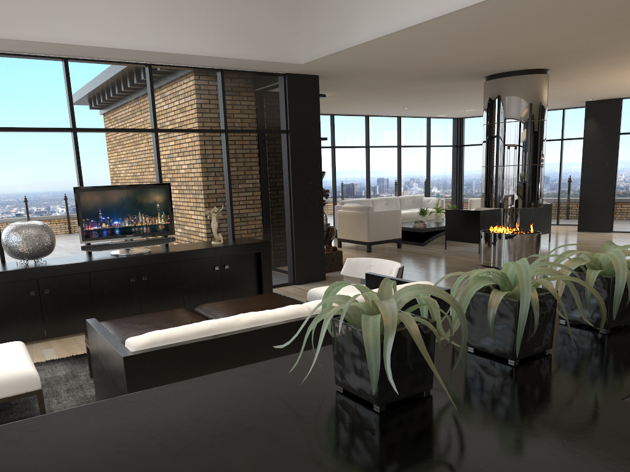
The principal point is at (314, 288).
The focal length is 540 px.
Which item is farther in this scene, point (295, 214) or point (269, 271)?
point (295, 214)

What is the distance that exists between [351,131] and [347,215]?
117 inches

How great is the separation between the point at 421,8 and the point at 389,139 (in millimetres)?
8489

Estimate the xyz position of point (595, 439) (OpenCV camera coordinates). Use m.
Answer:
(0.45, 0.24, 0.87)

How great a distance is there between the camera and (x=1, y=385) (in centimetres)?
310

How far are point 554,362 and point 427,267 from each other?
23.9 feet

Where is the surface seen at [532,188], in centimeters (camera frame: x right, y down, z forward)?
(303, -139, 756)

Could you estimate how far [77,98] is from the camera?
568 centimetres

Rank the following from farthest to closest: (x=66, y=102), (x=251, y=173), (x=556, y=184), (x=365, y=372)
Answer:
(x=556, y=184), (x=251, y=173), (x=66, y=102), (x=365, y=372)

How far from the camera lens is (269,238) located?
282 inches

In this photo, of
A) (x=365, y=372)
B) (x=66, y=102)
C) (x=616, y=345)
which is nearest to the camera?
(x=365, y=372)

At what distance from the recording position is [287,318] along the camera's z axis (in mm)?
2861

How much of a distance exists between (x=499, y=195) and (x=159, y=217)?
475 centimetres

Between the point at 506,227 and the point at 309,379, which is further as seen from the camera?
the point at 506,227

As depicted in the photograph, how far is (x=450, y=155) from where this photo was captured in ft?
46.8

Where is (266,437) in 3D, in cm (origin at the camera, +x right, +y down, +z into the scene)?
(-8, 25, 92)

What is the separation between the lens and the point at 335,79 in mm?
7471

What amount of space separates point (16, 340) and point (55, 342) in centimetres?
33

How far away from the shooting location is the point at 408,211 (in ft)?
41.5

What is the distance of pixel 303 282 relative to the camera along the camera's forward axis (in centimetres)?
746

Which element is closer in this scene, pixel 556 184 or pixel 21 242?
pixel 21 242

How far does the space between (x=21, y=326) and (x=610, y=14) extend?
5.96 metres

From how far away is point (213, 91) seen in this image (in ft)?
21.2
